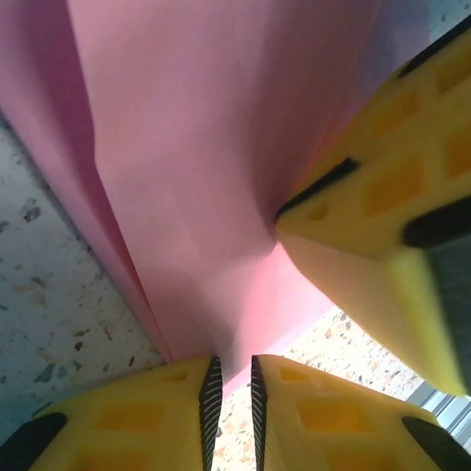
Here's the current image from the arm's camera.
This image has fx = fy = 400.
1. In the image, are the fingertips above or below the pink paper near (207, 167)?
In the image, the fingertips are below the pink paper near (207, 167).
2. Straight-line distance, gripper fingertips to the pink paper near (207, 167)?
The fingertips are 0.050 metres from the pink paper near (207, 167).
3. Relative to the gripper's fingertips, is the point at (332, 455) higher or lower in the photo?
The point at (332, 455) is lower in the photo.
